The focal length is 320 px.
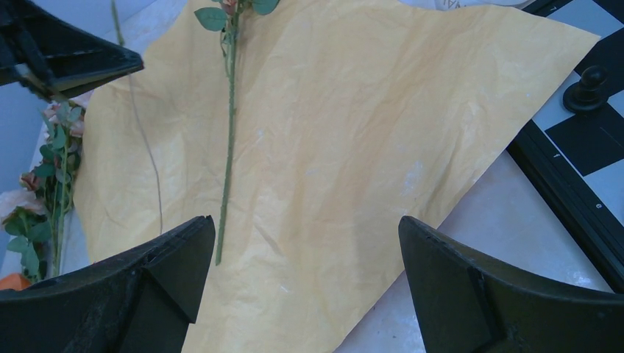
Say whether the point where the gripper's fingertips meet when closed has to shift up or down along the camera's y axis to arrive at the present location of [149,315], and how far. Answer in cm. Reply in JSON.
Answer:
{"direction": "down", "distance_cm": 1.8}

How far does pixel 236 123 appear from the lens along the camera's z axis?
391 mm

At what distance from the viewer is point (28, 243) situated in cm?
52.8

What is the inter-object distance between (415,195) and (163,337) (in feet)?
0.609

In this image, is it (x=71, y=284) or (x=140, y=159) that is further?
(x=140, y=159)

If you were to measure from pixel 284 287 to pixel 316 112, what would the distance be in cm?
17.7

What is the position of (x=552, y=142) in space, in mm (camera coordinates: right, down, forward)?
(150, -23, 196)

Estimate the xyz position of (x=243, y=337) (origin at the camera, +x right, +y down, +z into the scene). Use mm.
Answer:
(-67, 154, 307)

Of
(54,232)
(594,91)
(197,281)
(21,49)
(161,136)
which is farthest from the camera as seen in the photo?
(54,232)

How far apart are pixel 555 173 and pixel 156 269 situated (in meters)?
0.220

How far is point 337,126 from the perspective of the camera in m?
0.311

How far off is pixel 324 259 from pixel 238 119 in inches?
8.34

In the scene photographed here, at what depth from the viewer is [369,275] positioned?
0.794 ft

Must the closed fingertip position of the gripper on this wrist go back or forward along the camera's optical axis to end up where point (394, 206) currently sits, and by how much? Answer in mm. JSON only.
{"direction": "forward", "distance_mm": 92}

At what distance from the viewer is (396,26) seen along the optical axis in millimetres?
317

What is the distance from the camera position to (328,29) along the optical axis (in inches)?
14.21

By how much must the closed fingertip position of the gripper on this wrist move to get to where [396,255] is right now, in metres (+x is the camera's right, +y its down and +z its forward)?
(0.066, 0.036, 0.084)

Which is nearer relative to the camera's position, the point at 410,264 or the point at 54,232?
the point at 410,264

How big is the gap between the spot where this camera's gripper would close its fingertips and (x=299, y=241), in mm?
155

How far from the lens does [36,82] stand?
0.274 meters

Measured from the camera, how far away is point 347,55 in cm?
33.6

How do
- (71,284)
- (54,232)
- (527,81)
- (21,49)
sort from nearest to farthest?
(71,284) → (527,81) → (21,49) → (54,232)

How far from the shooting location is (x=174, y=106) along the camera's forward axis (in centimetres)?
46.9

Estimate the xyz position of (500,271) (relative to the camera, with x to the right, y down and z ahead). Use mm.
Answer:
(50, 25, 84)

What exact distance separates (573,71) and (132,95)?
0.558 m

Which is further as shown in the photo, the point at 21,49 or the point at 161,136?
the point at 161,136

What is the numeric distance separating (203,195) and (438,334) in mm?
335
